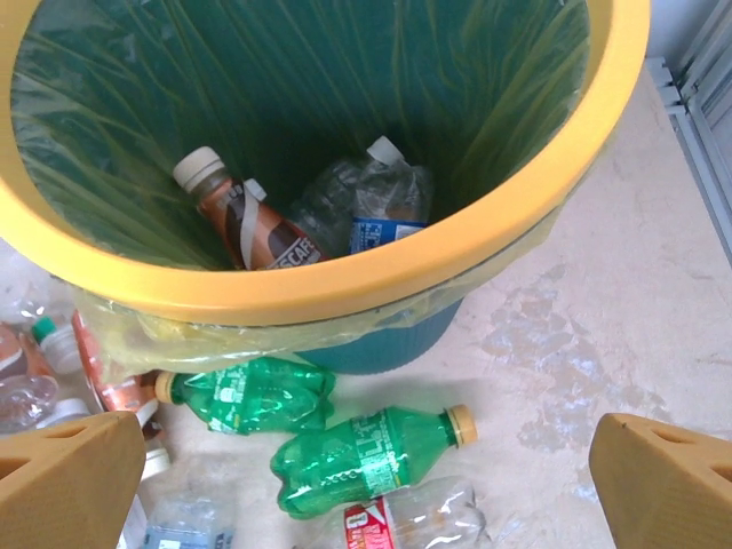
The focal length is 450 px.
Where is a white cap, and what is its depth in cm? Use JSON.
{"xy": [201, 162], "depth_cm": 29.8}
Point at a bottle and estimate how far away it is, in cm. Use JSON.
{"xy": [364, 458], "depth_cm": 33.0}
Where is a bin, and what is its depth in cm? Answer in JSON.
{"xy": [494, 94], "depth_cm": 27.4}
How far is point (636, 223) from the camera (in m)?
0.45
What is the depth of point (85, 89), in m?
0.23
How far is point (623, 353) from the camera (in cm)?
39.8
